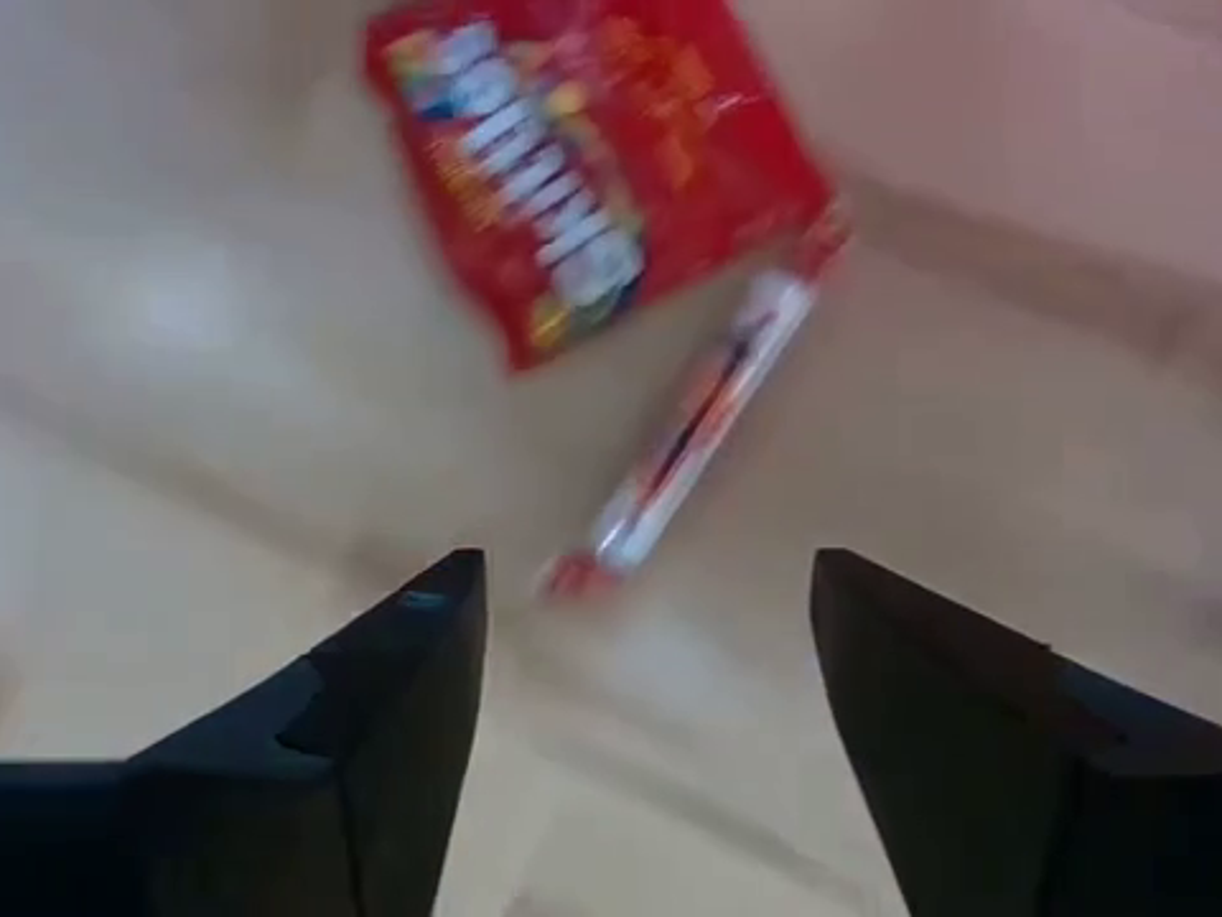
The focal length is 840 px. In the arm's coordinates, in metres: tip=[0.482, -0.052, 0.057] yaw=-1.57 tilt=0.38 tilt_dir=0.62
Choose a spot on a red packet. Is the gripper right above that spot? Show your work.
Red packet: pixel (596, 166)
Going straight down, the gripper lands at: (715, 530)
Error right in the picture ≈ -0.023 m
Error up in the picture ≈ 0.072 m
Picture right, in the arm's axes = (cos(yaw), sin(yaw)) = (cos(-1.57), sin(-1.57)) = (0.001, -1.000)
Picture up, in the arm's axes = (-sin(yaw), cos(yaw)) = (1.000, 0.001)
Move = error right × picture right + error up × picture up = -0.023 × (0.001, -1.000) + 0.072 × (1.000, 0.001) = (0.072, 0.023) m
New position = tip + move = (0.482, -0.052) + (0.072, 0.023) = (0.554, -0.029) m
Distance to move = √(0.072² + 0.023²) = 0.076 m
Lined up (within 0.02 m)? 0.076 ≥ 0.02, so no
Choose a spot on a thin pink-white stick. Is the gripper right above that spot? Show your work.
Thin pink-white stick: pixel (693, 421)
Going straight down, the gripper lands at: (715, 530)
Error right in the picture ≈ -0.004 m
Error up in the picture ≈ 0.022 m
Picture right, in the arm's axes = (cos(yaw), sin(yaw)) = (cos(-1.57), sin(-1.57)) = (0.001, -1.000)
Picture up, in the arm's axes = (-sin(yaw), cos(yaw)) = (1.000, 0.001)
Move = error right × picture right + error up × picture up = -0.004 × (0.001, -1.000) + 0.022 × (1.000, 0.001) = (0.022, 0.004) m
New position = tip + move = (0.482, -0.052) + (0.022, 0.004) = (0.504, -0.048) m
Distance to move = √(0.022² + 0.004²) = 0.022 m
Lined up (within 0.02 m)? 0.022 ≥ 0.02, so no
